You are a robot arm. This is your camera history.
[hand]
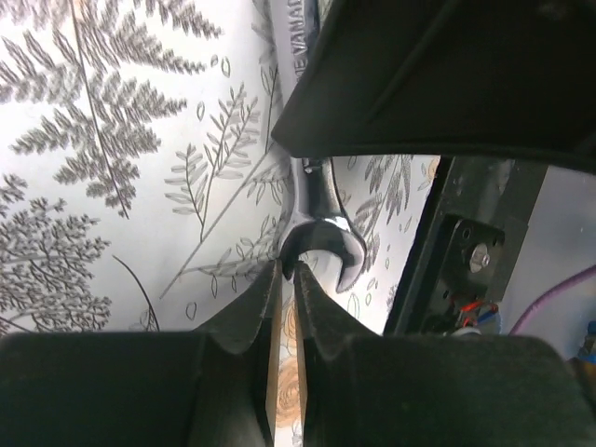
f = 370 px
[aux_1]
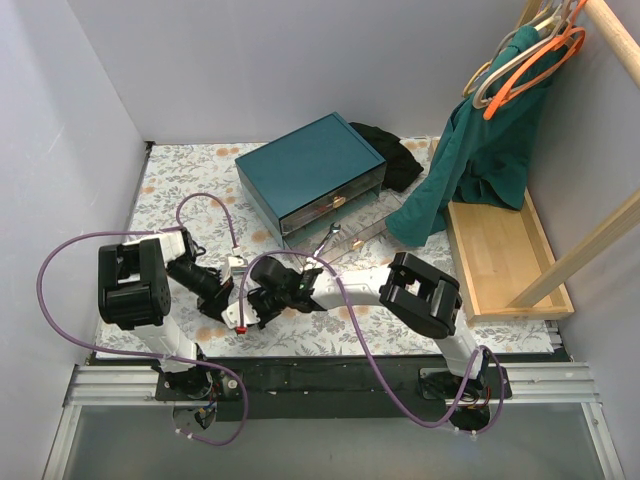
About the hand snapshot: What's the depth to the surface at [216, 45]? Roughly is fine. 116 millimeters.
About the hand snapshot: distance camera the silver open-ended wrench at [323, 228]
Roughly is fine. 145 millimeters.
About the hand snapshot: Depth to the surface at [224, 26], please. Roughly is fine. 116 millimeters.
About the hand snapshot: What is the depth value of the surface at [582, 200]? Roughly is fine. 339 millimeters.
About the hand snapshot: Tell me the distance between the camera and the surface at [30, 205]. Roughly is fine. 99 millimeters.
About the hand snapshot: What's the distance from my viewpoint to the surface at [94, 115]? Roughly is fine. 102 millimeters.
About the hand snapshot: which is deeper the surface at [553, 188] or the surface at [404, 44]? The surface at [553, 188].
